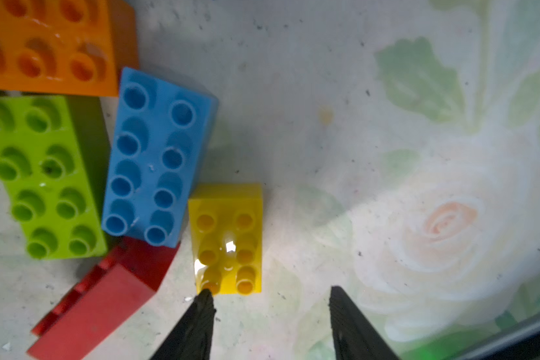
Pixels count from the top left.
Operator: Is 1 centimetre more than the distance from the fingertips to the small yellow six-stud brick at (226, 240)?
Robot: no
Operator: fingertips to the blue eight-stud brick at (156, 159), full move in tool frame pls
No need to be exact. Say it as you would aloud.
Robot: left four centimetres, up five centimetres and forward two centimetres
